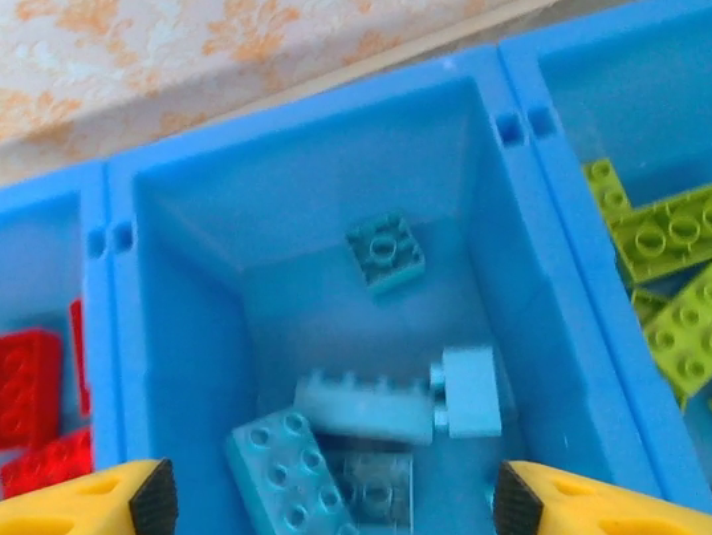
Question: After mirroring the image left-to-right, would the light blue lego near (x=306, y=530) sit to the left or right of the lime green lego near (x=687, y=229)?
Answer: right

Question: To make space for a caption beside the lime green lego near (x=687, y=229), away from the light blue lego near (x=306, y=530), should the image be padded on the right or left edge?
Answer: right

